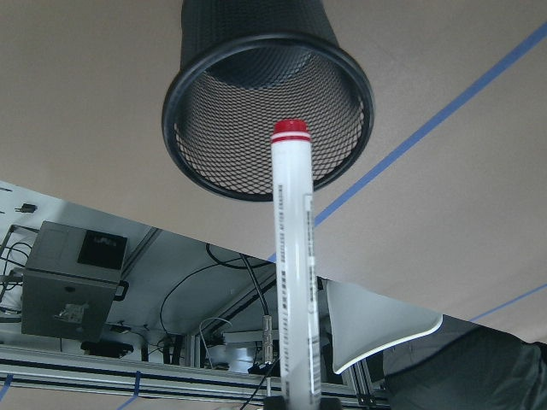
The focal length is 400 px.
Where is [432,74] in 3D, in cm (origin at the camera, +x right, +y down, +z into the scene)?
(11.1, -9.2, 27.5)

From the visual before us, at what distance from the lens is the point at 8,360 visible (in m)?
0.752

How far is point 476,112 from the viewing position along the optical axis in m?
0.305

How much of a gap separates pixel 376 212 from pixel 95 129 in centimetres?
25.9

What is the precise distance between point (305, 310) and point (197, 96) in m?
0.133

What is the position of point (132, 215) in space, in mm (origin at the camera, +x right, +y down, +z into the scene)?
(-125, 8, 353)

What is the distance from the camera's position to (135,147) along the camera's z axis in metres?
0.297

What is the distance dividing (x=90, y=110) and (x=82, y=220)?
136.5cm

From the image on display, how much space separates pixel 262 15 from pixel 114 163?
0.193 m

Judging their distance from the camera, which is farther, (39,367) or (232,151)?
(39,367)

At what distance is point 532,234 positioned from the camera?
454 millimetres

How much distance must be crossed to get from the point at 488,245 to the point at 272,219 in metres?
0.268

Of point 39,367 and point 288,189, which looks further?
point 39,367

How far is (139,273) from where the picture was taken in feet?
5.998

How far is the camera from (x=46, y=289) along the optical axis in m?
1.372

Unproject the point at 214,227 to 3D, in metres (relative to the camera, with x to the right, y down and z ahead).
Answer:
(-0.057, 0.020, 0.379)

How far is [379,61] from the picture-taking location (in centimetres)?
26.3

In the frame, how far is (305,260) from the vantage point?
13.1cm

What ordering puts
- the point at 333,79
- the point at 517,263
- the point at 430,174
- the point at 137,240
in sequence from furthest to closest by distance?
the point at 137,240 > the point at 517,263 > the point at 430,174 > the point at 333,79

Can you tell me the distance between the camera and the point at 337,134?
201 mm

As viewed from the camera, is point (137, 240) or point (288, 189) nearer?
point (288, 189)

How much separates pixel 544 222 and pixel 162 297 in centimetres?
186.7

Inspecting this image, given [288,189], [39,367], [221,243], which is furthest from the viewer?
[39,367]
